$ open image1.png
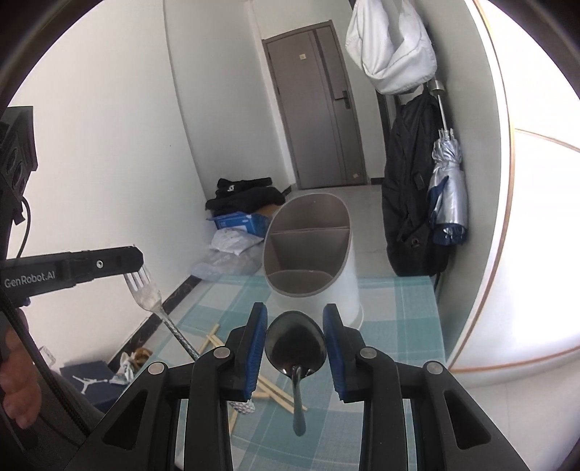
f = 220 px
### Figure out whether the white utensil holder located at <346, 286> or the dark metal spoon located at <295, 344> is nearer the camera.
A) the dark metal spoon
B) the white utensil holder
A

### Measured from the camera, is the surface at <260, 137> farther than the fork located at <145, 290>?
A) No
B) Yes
B

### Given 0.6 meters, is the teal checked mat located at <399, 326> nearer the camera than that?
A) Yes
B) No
A

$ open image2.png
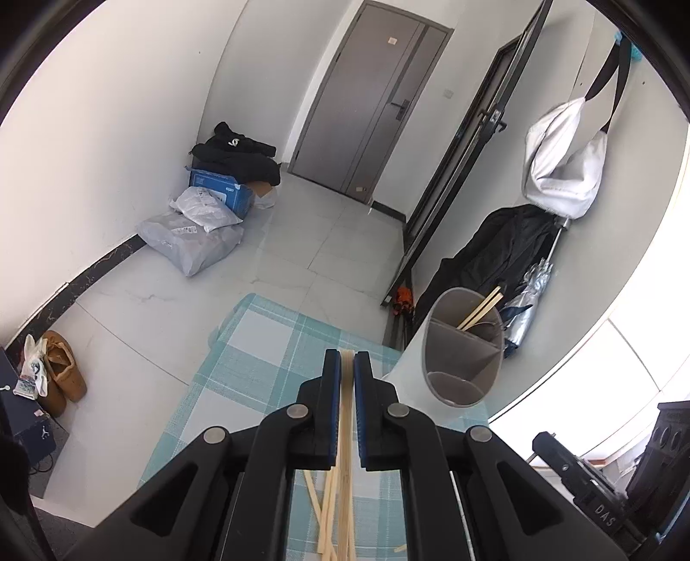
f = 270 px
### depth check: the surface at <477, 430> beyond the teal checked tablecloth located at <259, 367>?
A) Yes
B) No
B

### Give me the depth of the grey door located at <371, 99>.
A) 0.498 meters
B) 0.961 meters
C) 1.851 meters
C

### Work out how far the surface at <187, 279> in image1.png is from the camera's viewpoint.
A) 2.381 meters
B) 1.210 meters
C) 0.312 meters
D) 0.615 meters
B

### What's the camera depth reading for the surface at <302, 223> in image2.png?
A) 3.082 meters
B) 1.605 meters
B

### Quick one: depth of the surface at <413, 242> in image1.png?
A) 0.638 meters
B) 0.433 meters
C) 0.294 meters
B

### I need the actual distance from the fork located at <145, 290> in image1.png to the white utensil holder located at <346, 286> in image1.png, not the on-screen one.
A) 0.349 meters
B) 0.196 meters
B

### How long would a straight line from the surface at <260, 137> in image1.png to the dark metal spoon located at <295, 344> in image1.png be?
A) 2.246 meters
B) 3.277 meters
A

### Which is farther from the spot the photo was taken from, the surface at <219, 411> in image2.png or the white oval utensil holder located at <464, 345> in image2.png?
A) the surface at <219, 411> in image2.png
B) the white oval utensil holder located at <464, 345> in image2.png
B

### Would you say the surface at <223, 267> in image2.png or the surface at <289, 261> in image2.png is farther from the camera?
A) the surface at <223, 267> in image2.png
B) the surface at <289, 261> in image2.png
B

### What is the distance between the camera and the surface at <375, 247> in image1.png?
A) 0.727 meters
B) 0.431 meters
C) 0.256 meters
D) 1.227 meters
D

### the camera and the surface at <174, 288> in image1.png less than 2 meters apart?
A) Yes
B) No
A

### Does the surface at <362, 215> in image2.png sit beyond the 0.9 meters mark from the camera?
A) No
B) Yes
B

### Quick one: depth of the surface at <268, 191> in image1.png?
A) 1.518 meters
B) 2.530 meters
A

